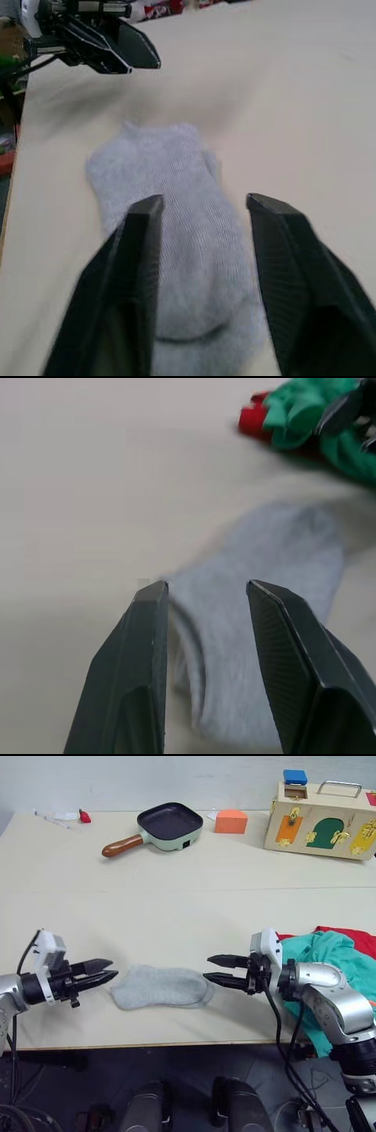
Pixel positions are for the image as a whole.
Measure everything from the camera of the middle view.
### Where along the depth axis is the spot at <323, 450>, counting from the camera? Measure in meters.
0.326m

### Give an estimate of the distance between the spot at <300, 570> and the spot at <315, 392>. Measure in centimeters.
22.6cm

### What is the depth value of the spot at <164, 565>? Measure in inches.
6.9in

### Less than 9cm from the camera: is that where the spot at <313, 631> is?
Yep

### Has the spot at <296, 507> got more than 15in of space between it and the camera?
Nope

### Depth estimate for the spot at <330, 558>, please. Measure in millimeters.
225mm

